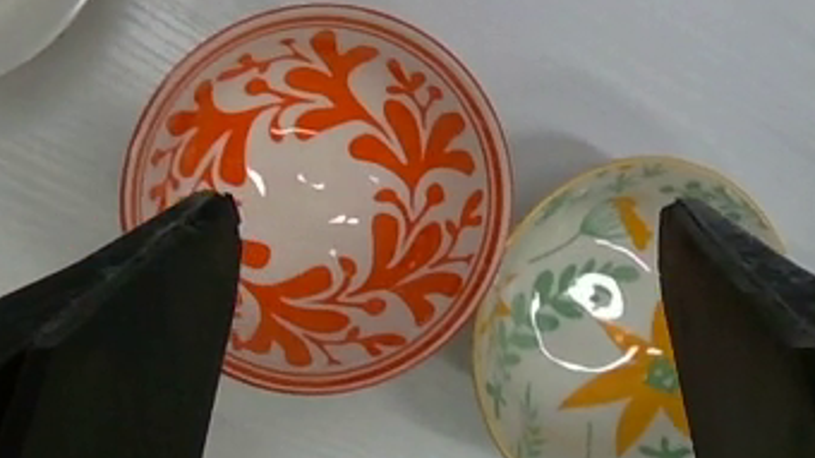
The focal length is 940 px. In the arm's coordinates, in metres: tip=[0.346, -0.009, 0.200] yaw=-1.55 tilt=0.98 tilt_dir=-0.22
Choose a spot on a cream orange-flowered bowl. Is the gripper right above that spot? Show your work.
Cream orange-flowered bowl: at (355, 147)
Where the gripper would land: (299, 189)
Error right in the image ≈ 0.018 m
Error up in the image ≈ 0.015 m
Image right, in the arm's axes = (cos(yaw), sin(yaw)) = (cos(-1.55), sin(-1.55)) = (0.021, -1.000)
Image up, in the arm's axes = (-sin(yaw), cos(yaw)) = (1.000, 0.021)
Move = error right * image right + error up * image up = 0.018 * (0.021, -1.000) + 0.015 * (1.000, 0.021) = (0.015, -0.018) m
New position = tip + move = (0.346, -0.009) + (0.015, -0.018) = (0.361, -0.027) m
Distance to move = sqrt(0.015^2 + (-0.018)^2) = 0.023 m
Lined up (within 0.02 m)? 0.023 >= 0.02, so no
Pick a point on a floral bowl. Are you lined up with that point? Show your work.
Floral bowl: at (574, 375)
Where the gripper would land: (299, 189)
Error right in the image ≈ 0.102 m
Error up in the image ≈ -0.070 m
Image right, in the arm's axes = (cos(yaw), sin(yaw)) = (cos(-1.55), sin(-1.55)) = (0.021, -1.000)
Image up, in the arm's axes = (-sin(yaw), cos(yaw)) = (1.000, 0.021)
Move = error right * image right + error up * image up = 0.102 * (0.021, -1.000) + (-0.070) * (1.000, 0.021) = (-0.068, -0.103) m
New position = tip + move = (0.346, -0.009) + (-0.068, -0.103) = (0.278, -0.112) m
Distance to move = sqrt((-0.068)^2 + (-0.103)^2) = 0.123 m
Lined up (within 0.02 m)? 0.123 >= 0.02, so no
